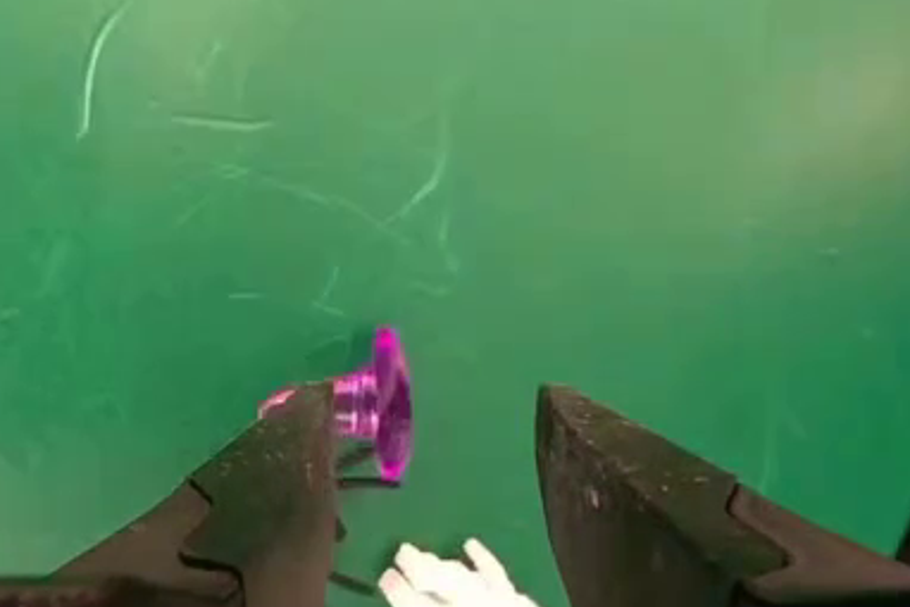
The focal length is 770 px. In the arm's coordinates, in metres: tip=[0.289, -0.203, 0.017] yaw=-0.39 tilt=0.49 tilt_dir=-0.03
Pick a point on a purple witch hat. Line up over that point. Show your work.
Purple witch hat: pixel (375, 408)
Spot straight below the gripper: (404, 396)
Error right in the picture ≈ -0.005 m
Error up in the picture ≈ -0.001 m
Picture right, in the arm's axes = (cos(yaw), sin(yaw)) = (cos(-0.39), sin(-0.39)) = (0.925, -0.380)
Picture up, in the arm's axes = (-sin(yaw), cos(yaw)) = (0.380, 0.925)
Move = error right × picture right + error up × picture up = -0.005 × (0.925, -0.380) + (-0.001) × (0.380, 0.925) = (-0.005, 0.001) m
New position = tip + move = (0.289, -0.203) + (-0.005, 0.001) = (0.284, -0.202) m
Distance to move = √((-0.005)² + 0.001²) = 0.005 m
Lined up before the move (within 0.02 m)? 0.005 < 0.02, so yes
